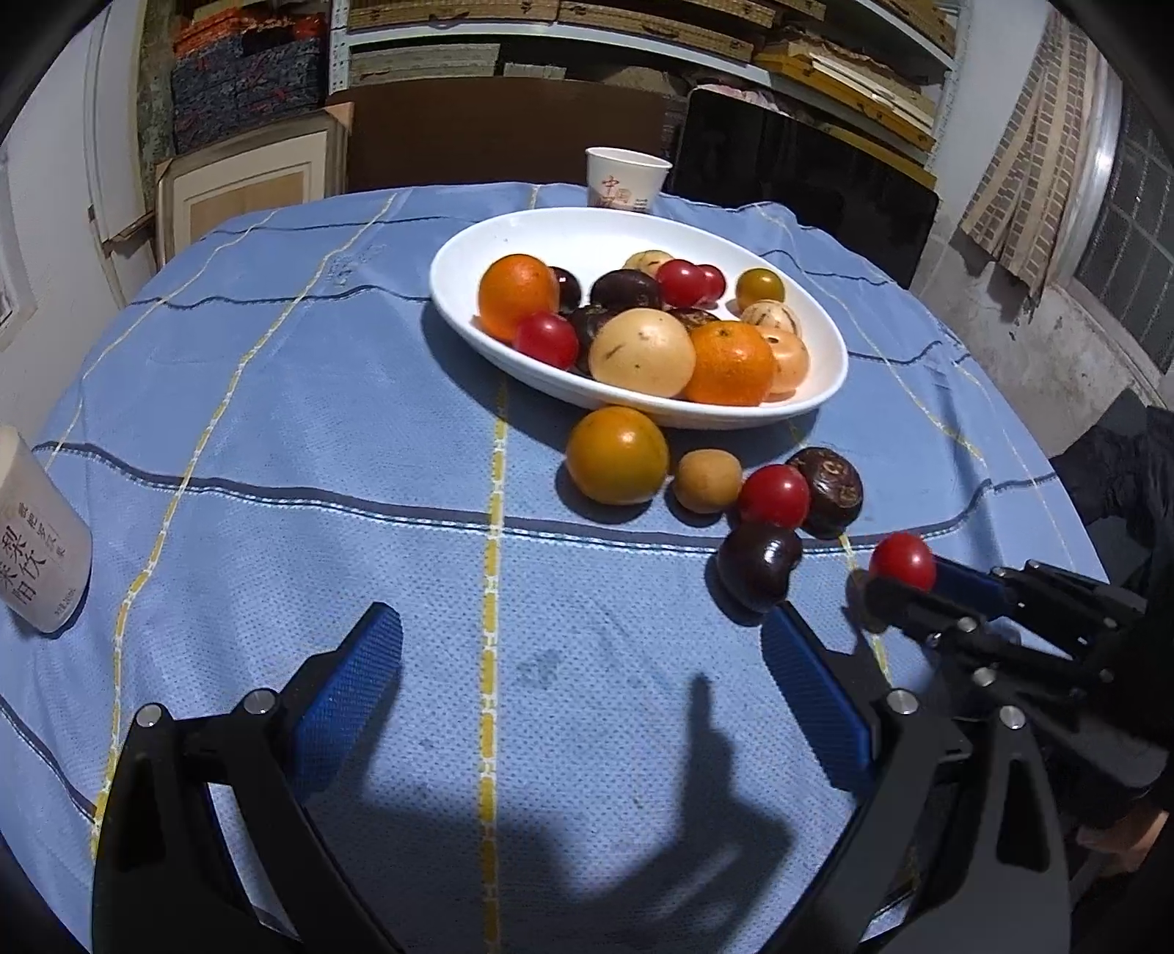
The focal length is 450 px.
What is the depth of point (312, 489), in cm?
16.1
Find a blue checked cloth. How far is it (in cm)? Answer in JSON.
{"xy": [293, 439], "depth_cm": 17.5}
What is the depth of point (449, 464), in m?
0.180
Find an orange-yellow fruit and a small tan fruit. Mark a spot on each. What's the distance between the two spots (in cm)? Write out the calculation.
Orange-yellow fruit: pixel (616, 456), depth: about 15.5 cm
Small tan fruit: pixel (708, 481), depth: about 16.6 cm
Difference in the image plane: about 3.7 cm
Depth difference = 16.6 - 15.5 = 1.1 cm
Distance = sqrt(difference in the image plane^2 + depth difference^2) = sqrt(3.7^2 + 1.1^2) = 3.9 cm
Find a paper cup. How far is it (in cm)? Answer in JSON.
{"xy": [626, 177], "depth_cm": 30.3}
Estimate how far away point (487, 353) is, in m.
0.181
